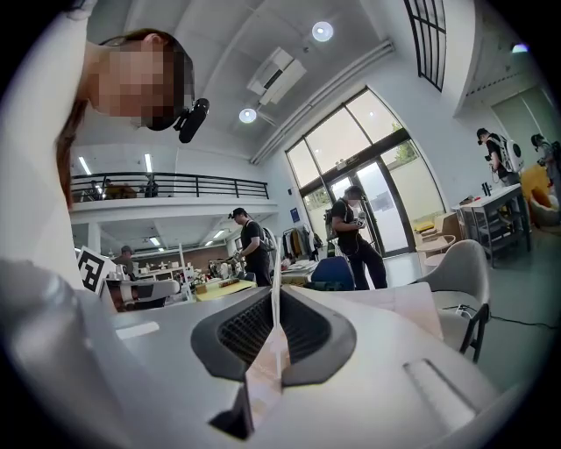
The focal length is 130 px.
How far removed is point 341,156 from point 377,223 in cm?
207.9

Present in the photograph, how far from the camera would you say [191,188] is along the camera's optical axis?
331.9cm

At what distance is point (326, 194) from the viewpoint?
12.438ft

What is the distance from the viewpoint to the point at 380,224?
2.84 m

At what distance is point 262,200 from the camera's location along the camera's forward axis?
4499 millimetres

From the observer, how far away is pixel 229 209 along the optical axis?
144.36 inches

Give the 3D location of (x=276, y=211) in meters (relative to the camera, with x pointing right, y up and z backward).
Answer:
(-0.145, 0.370, -4.871)

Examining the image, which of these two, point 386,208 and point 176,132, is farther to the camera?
point 176,132

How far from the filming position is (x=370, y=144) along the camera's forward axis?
2.74 meters

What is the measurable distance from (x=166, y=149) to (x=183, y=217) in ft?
8.38

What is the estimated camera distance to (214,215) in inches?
132.27

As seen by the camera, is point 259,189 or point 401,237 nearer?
point 401,237

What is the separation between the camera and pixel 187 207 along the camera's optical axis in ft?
9.51

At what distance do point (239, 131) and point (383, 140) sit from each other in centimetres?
500.4

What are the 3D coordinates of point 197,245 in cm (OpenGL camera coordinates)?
(-442.5, -129.6, -635.1)

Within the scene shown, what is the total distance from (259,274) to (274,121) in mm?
4830

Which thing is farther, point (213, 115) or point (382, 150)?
point (213, 115)

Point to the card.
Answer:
(274, 289)
